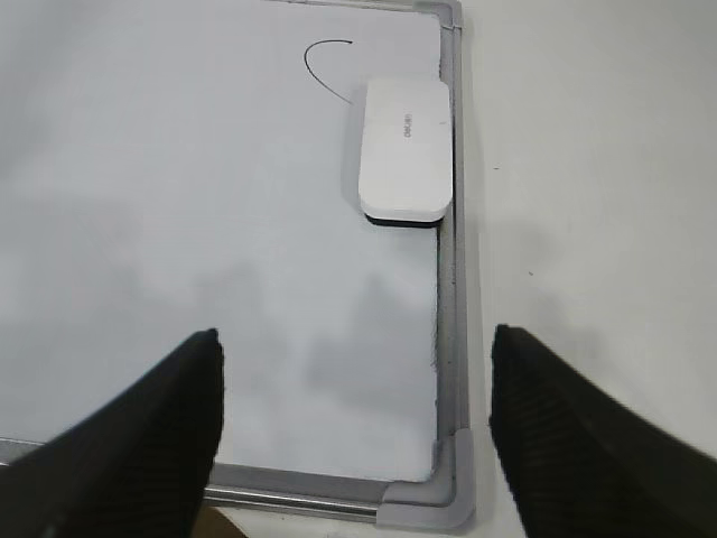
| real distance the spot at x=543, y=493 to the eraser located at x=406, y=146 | 30.0 centimeters. |
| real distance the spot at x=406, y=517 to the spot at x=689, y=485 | 22.2 centimeters. |
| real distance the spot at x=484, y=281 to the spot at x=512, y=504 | 13.0 centimeters. |
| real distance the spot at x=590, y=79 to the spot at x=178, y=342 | 38.6 centimeters. |
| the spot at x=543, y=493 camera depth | 9.4 centimeters. |
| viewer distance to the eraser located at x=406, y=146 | 37.3 centimeters. |
